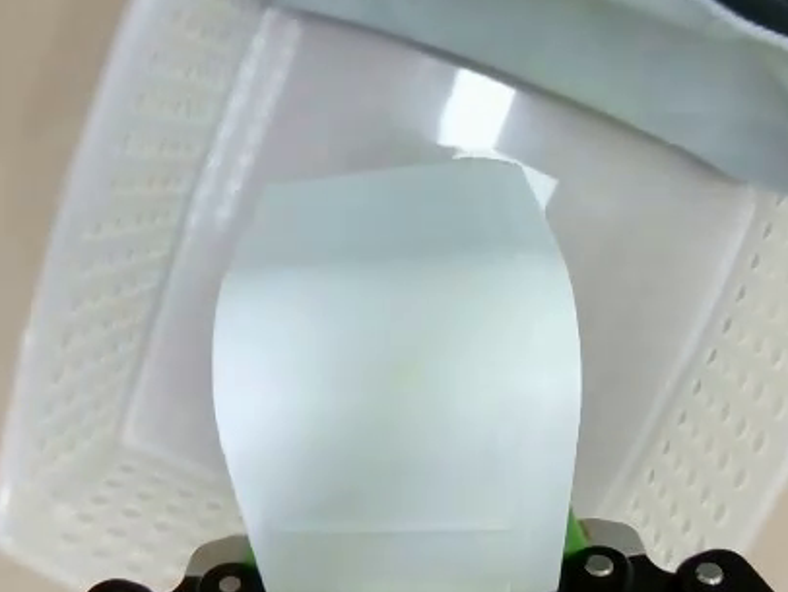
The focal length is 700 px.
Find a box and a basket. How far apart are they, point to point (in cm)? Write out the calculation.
Box: at (396, 404), depth ≈ 8.8 cm
Basket: at (107, 290), depth ≈ 21.1 cm
Difference in the image plane ≈ 8.4 cm
Depth difference = 21.1 - 8.8 = 12.3 cm
Straight-line distance = sqrt(difference in the image plane^2 + depth difference^2) = sqrt(8.4^2 + 12.3^2) = 14.9 cm
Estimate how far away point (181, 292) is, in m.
0.25
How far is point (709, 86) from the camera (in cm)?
16.0
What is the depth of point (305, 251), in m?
0.10
